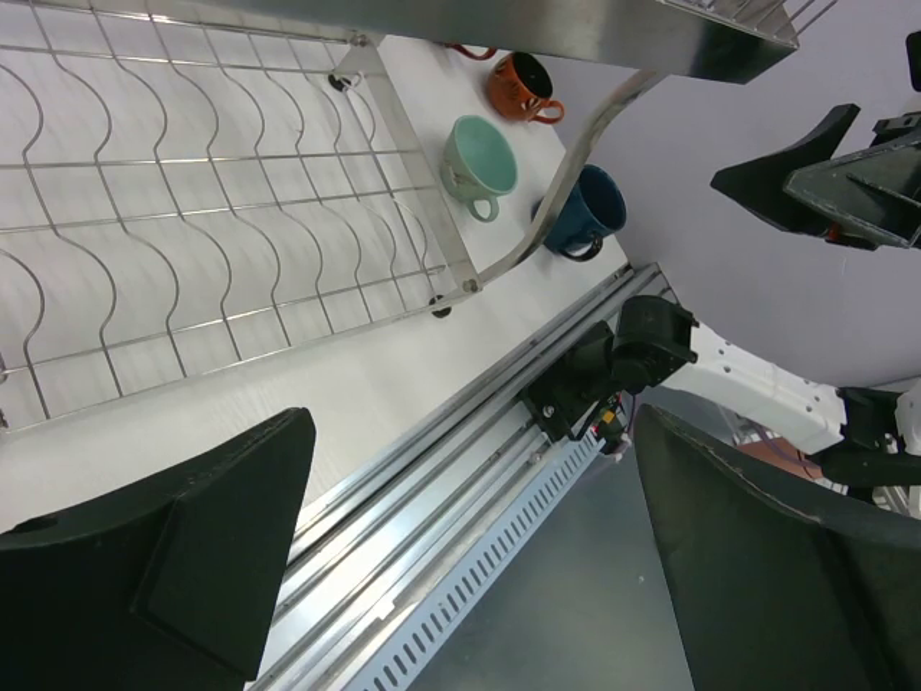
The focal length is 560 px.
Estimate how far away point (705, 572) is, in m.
0.102
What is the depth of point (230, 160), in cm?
47.3
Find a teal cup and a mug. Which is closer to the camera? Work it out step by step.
Teal cup: at (478, 164), depth: about 62.6 cm
Mug: at (520, 87), depth: about 70.3 cm
Depths: 62.6 < 70.3
Closer: teal cup
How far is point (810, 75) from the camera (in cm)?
65.7
